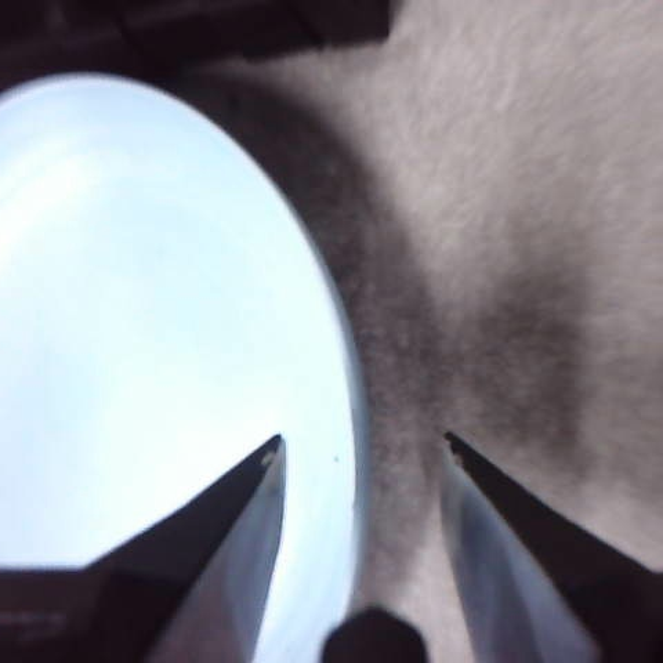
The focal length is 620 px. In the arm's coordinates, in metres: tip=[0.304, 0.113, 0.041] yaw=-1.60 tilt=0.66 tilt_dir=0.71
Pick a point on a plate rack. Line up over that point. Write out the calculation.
Plate rack: pixel (242, 21)
Going straight down, the gripper lands at: (426, 463)
Gap right in the image ≈ -0.042 m
Gap up in the image ≈ 0.111 m
Image right, in the arm's axes = (cos(yaw), sin(yaw)) = (cos(-1.60), sin(-1.60)) = (-0.029, -1.000)
Image up, in the arm's axes = (-sin(yaw), cos(yaw)) = (1.000, -0.029)
Move = gap right · image right + gap up · image up = -0.042 · (-0.029, -1.000) + 0.111 · (1.000, -0.029) = (0.112, 0.039) m
Target = tip + move = (0.304, 0.113) + (0.112, 0.039) = (0.416, 0.152) m
Distance to move = √(0.112² + 0.039²) = 0.119 m
Lined up before moving (within 0.02 m)? 0.119 ≥ 0.02, so no
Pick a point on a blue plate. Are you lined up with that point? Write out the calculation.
Blue plate: pixel (104, 347)
Going straight down, the gripper lands at: (426, 463)
Gap right in the image ≈ -0.108 m
Gap up in the image ≈ 0.029 m
Image right, in the arm's axes = (cos(yaw), sin(yaw)) = (cos(-1.60), sin(-1.60)) = (-0.029, -1.000)
Image up, in the arm's axes = (-sin(yaw), cos(yaw)) = (1.000, -0.029)
Move = gap right · image right + gap up · image up = -0.108 · (-0.029, -1.000) + 0.029 · (1.000, -0.029) = (0.032, 0.107) m
Target = tip + move = (0.304, 0.113) + (0.032, 0.107) = (0.336, 0.220) m
Distance to move = √(0.032² + 0.107²) = 0.112 m
Lined up (within 0.02 m)? 0.112 ≥ 0.02, so no
